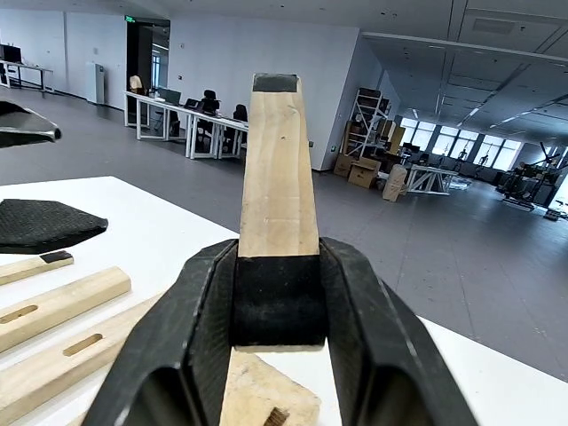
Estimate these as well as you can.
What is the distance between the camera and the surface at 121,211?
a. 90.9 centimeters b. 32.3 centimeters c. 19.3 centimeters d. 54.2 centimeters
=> d.
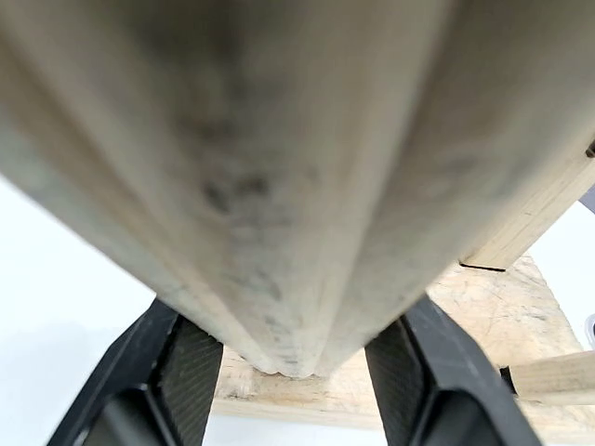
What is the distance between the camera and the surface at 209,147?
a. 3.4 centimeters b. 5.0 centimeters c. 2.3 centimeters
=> a.
